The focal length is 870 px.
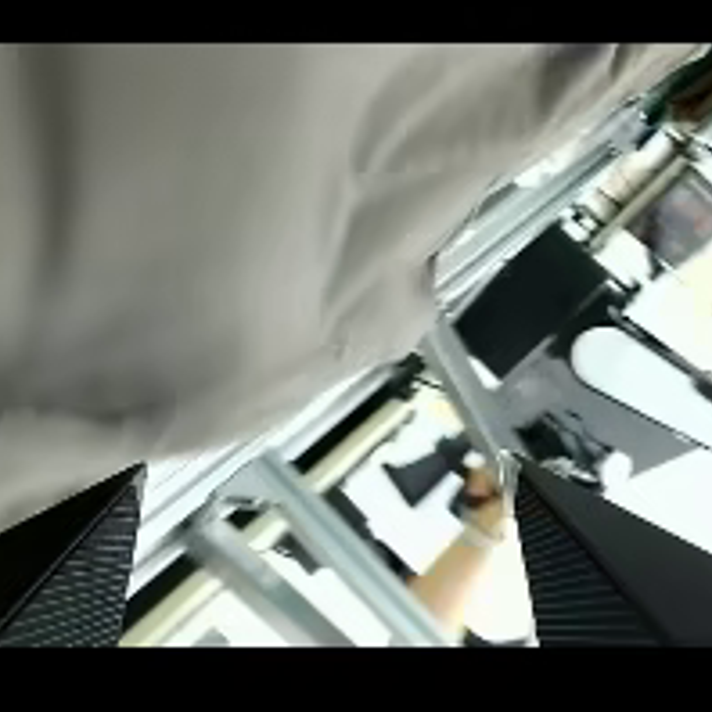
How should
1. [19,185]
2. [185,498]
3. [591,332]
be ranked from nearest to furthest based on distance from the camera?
[19,185] → [185,498] → [591,332]

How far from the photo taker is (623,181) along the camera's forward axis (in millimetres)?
3255

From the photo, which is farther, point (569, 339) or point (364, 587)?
point (569, 339)

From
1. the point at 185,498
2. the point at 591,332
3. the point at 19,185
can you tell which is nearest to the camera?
the point at 19,185

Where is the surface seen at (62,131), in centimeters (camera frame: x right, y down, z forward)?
(-6.0, -4.6, 17.3)

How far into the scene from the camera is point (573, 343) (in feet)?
2.372

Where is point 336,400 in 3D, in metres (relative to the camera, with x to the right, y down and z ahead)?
(-0.016, 0.037, 0.705)

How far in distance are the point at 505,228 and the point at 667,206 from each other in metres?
2.754

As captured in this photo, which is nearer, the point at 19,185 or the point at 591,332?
the point at 19,185

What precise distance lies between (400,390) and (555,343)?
0.145 metres

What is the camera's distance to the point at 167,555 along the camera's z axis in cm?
56.3

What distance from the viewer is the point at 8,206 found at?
179mm

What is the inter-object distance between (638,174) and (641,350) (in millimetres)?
2730

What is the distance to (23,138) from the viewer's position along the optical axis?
16.6 centimetres

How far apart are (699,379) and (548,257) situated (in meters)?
0.156

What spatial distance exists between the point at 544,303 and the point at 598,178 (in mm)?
170

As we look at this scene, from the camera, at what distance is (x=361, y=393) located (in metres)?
0.722

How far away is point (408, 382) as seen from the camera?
2.569ft

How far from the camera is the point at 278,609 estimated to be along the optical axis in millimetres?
543

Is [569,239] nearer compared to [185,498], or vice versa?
[185,498]

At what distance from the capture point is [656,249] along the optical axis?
10.851 ft

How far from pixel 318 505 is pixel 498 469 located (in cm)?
13.8

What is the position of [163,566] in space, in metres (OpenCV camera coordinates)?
(-0.128, 0.140, 0.568)
